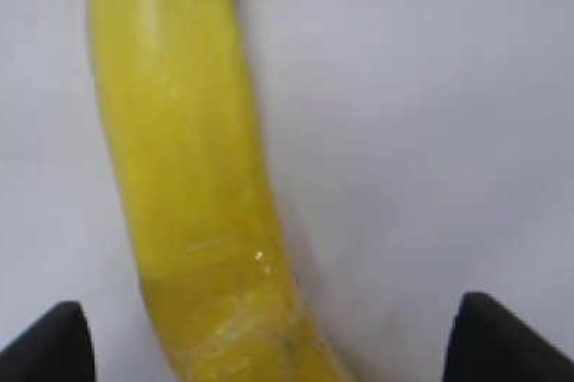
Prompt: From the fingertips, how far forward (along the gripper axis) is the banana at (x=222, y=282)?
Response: 1.6cm

